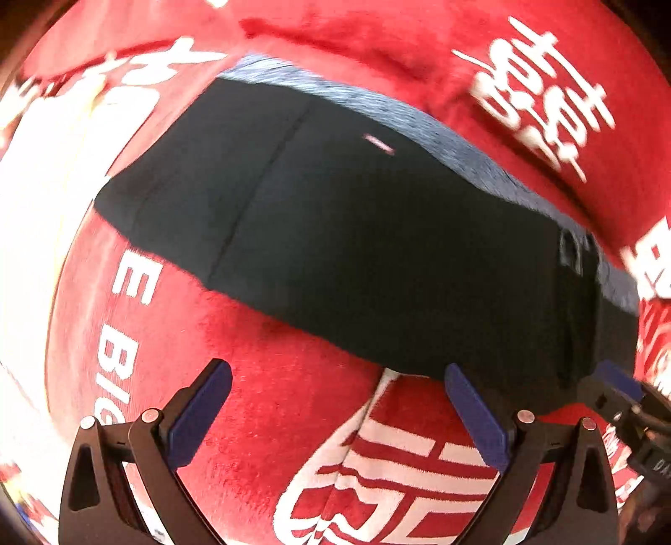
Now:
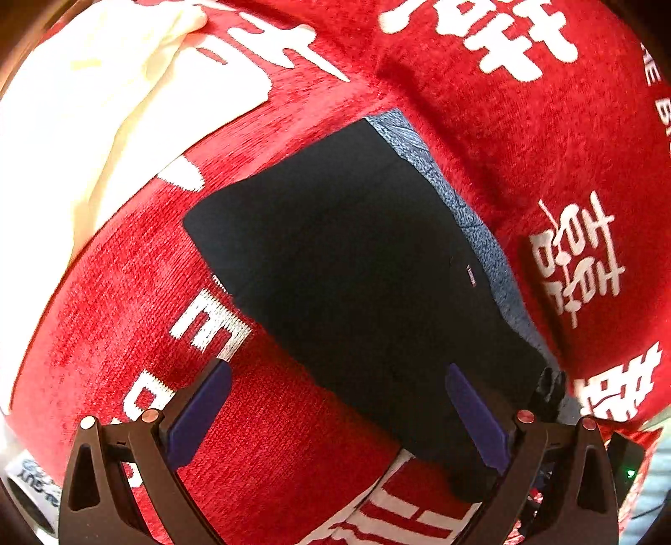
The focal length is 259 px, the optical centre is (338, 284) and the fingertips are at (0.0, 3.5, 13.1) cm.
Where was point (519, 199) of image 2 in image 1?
[425, 59]
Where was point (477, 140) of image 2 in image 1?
[347, 32]
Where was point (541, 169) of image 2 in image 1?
[423, 19]
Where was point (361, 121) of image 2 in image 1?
[216, 79]
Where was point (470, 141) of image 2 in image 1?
[344, 36]
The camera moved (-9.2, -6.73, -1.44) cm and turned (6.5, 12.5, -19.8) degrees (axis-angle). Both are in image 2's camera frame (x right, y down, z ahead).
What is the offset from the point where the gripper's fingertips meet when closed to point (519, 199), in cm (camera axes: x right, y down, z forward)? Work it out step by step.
In image 1: (425, 59)
Lens distortion: significant, but it mostly cancels in the depth
With the camera's turn undone = (425, 59) rotated by (-6.5, -12.5, 19.8) degrees = (418, 145)
Shift in x = 418 - 519 = -101 px
Pixels from centre = 418 - 338 = 80 px
Depth = (focal length · move right - pixels from centre · move ahead) / shift = (259 · (-9.2) - 80 · (-1.44)) / (-101) = (-2382.8 - (-115.2)) / (-101) = -2267.6 / (-101) = 22.5 cm
Right of the camera ≈ 20.2 cm
Down from the camera ≈ -9.4 cm
From the fingertips = (right, down, depth) - fingertips = (20.2, -9.4, 22.5) - (0.0, 3.5, 13.1) = (20.2, -12.9, 9.4) cm
If I closed now, would that point be between the fingertips? no
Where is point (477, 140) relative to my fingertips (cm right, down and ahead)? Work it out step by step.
In image 1: (347, 32)
Lens distortion: significant, but it mostly cancels in the depth
With the camera's turn undone = (347, 32) rotated by (-6.5, -12.5, 19.8) degrees = (365, 93)
Shift in x = 365 - 477 = -112 px
Pixels from centre = 365 - 338 = 27 px
Depth = (focal length · move right - pixels from centre · move ahead) / shift = (259 · (-9.2) - 27 · (-1.44)) / (-112) = (-2382.8 - (-38.88)) / (-112) = -2343.92 / (-112) = 20.9 cm
Right of the camera ≈ 14.4 cm
Down from the camera ≈ -15.0 cm
From the fingertips = (right, down, depth) - fingertips = (14.4, -15.0, 20.9) - (0.0, 3.5, 13.1) = (14.4, -18.5, 7.8) cm
If I closed now, would that point be between the fingertips? no
